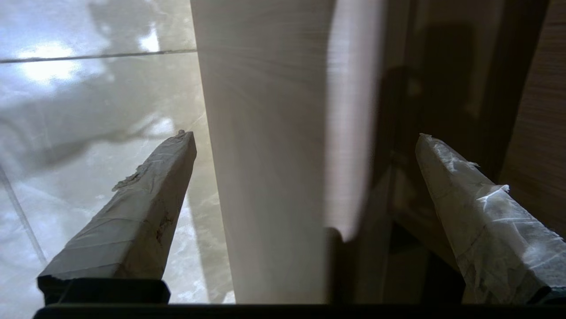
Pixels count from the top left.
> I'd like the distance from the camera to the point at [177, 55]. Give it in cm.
42.6
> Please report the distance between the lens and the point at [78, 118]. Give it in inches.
16.3
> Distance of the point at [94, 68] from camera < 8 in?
no
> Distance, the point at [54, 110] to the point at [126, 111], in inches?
3.6
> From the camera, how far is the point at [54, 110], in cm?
40.0
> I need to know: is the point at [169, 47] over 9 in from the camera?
yes
